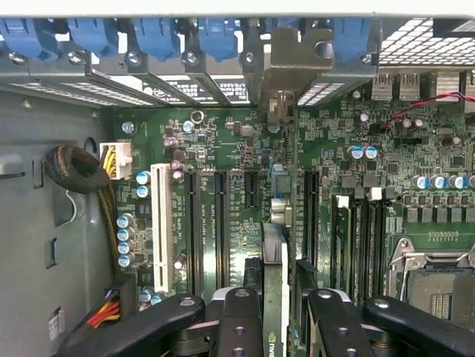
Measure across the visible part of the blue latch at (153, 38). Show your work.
Physical size ≈ 1.2 cm
Edges: (137, 42), (175, 34)
Size in pixels = sqrt((175 - 137)^2 + (42 - 34)^2) = 39 px
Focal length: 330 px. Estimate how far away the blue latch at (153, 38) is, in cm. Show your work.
Depth = focal length * physical size / size in pixels = 330 * 1.2 / 39 = 10.2 cm
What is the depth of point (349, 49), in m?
0.10
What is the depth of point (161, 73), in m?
0.12
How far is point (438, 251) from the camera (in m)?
0.23
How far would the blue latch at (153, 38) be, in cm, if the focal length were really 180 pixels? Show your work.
Depth = focal length * physical size / size in pixels = 180 * 1.2 / 39 = 5.5 cm
